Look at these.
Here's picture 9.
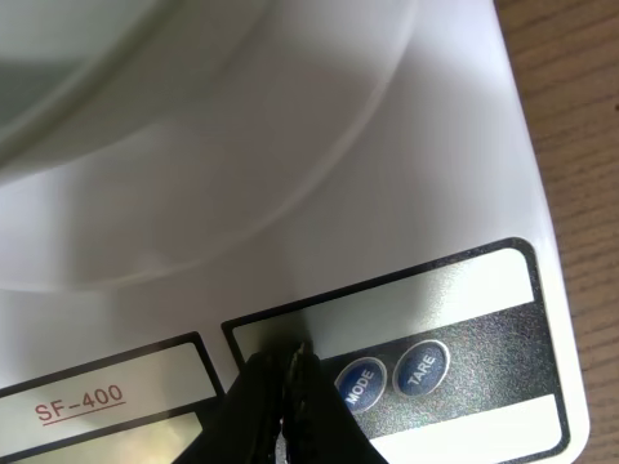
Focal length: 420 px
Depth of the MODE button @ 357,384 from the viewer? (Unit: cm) The depth is 9.6 centimetres.
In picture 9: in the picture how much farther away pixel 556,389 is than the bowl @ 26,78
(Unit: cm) 2.6 centimetres more distance.
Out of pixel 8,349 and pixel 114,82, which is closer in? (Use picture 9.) Looks like pixel 114,82.
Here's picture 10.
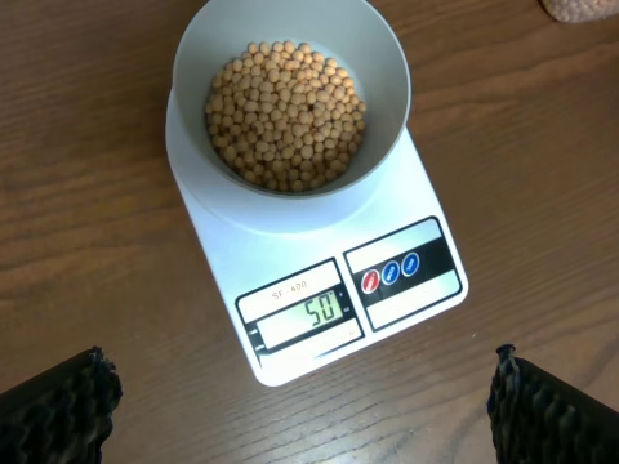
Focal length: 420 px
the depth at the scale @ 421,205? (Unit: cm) About 27.4 centimetres.
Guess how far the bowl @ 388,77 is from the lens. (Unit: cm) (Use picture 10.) 22.9 centimetres, roughly.
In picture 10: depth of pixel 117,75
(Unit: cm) Looks like 28.4 centimetres.
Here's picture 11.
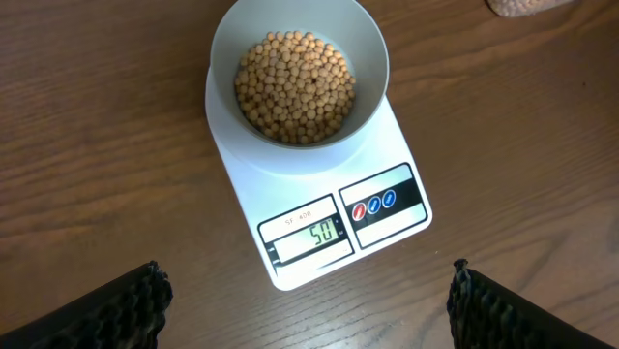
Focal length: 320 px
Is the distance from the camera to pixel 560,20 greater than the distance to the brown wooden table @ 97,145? Yes.
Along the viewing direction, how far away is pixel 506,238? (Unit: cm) Somewhere near 30.1 centimetres.
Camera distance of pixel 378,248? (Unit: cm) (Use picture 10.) I'd estimate 26.9 centimetres.
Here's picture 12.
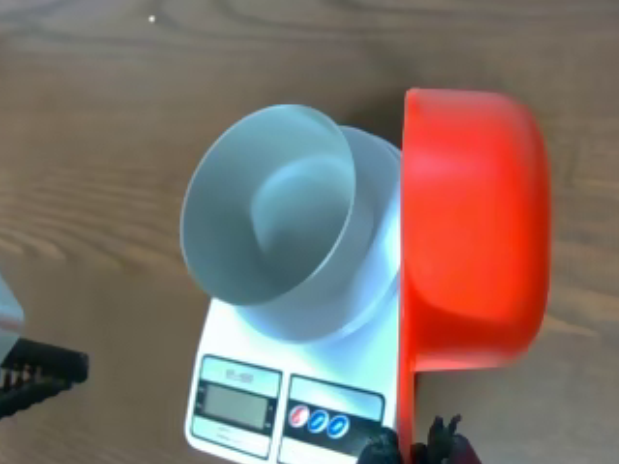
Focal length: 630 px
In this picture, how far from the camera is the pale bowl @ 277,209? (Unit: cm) Approximately 41.0 centimetres.
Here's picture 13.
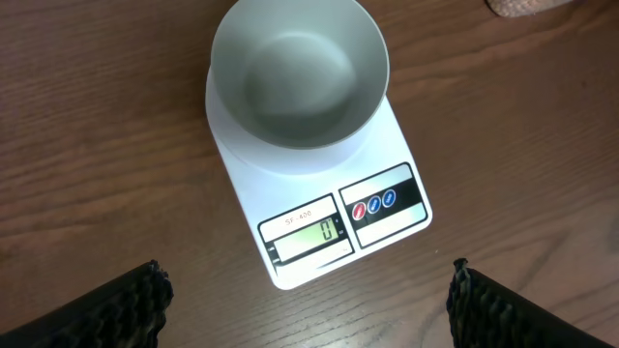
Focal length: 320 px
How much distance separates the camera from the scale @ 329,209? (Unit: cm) Estimated at 26.4 centimetres.
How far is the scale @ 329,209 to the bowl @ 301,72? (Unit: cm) 11.5 centimetres or so.
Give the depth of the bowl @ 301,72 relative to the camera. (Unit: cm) About 25.4 centimetres from the camera.
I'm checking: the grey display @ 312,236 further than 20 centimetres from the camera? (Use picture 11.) Yes.
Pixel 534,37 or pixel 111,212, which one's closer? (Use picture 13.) It's pixel 111,212.
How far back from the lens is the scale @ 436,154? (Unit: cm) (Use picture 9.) The scale @ 436,154 sits about 8.6 centimetres away.
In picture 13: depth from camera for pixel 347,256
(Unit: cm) It's roughly 26.7 centimetres from the lens.
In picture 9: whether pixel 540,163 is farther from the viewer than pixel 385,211 Yes.
